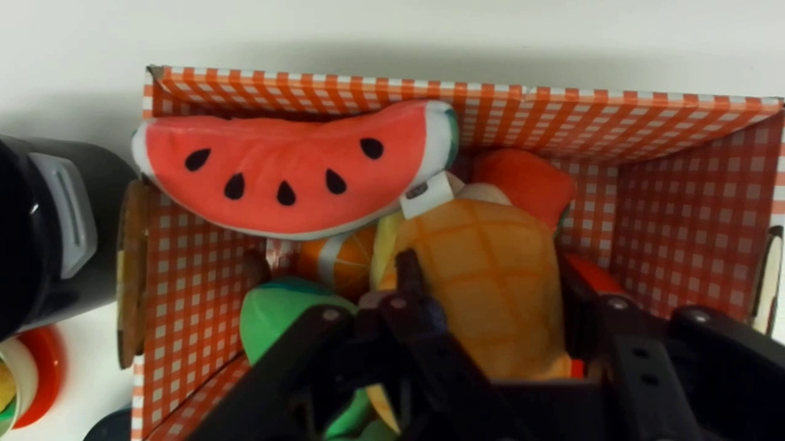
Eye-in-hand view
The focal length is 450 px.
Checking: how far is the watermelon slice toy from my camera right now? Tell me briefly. Roughly 19.0cm.
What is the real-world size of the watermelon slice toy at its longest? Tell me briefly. About 12.3cm.
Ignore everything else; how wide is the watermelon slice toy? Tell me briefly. About 5.2cm across.
